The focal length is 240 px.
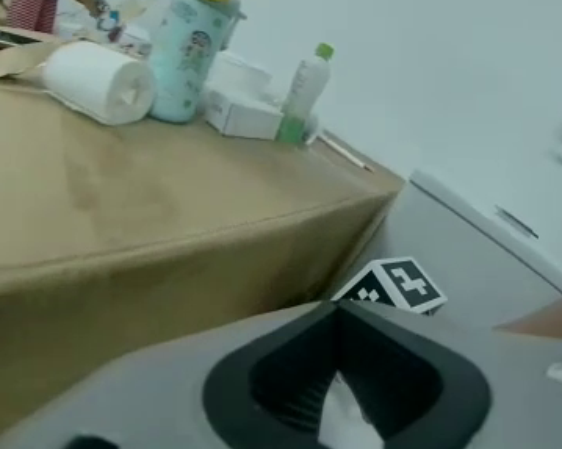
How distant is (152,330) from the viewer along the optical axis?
0.157 meters

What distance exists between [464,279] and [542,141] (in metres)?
0.403

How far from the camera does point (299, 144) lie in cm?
45.2

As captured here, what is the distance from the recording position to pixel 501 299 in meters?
0.259

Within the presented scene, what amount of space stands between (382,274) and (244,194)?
0.145 m

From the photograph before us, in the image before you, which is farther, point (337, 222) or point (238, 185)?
point (337, 222)

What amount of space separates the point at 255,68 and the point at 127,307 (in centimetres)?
43.1

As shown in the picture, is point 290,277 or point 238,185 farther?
point 290,277

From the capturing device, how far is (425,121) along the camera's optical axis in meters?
0.482

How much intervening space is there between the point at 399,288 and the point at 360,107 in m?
0.561

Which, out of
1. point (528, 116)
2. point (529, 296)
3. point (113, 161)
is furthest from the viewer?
point (528, 116)

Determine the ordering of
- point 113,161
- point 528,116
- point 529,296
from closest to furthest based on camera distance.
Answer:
point 113,161 < point 529,296 < point 528,116

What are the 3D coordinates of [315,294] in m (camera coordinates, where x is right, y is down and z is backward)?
(0.068, 0.147, -0.485)

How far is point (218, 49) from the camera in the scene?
24.3 centimetres

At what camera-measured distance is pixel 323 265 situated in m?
0.381

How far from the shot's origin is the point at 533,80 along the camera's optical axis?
0.281 meters

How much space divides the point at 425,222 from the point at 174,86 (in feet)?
1.277

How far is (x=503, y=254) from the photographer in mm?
249

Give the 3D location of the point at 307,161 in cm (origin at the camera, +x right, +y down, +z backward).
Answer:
(4.2, -10.1, -37.1)

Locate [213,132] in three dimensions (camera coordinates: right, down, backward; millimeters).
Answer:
(-95, -123, -309)

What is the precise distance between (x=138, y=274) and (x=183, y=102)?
22.9 centimetres

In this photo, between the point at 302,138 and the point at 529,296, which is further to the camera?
the point at 302,138

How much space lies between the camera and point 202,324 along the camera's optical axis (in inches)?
8.24
